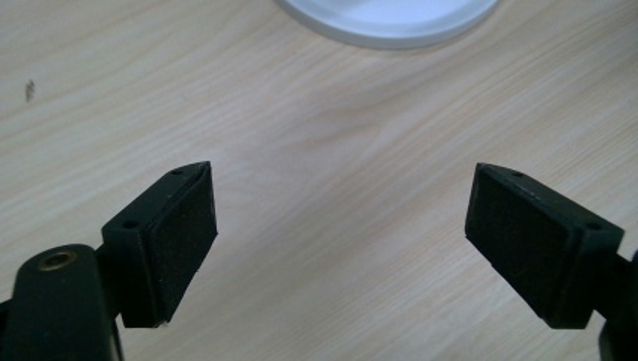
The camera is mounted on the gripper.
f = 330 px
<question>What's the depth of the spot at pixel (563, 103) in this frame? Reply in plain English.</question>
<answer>It's 22.5cm away.</answer>
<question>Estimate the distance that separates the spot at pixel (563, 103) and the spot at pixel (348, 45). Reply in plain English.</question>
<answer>15.5cm or so.</answer>
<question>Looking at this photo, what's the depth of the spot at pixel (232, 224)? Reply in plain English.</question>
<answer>Depth: 19.8cm.</answer>
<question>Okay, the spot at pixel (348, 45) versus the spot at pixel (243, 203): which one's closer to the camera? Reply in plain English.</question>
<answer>The spot at pixel (243, 203) is the nearer one.</answer>
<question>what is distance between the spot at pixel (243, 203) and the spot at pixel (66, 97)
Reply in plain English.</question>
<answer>They're about 14.2cm apart.</answer>
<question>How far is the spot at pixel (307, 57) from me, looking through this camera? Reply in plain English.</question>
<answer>Estimated at 22.9cm.</answer>
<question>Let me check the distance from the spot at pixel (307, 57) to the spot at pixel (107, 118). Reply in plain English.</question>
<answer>It comes to 14.0cm.</answer>
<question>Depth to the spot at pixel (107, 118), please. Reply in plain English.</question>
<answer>I'd say 21.4cm.</answer>
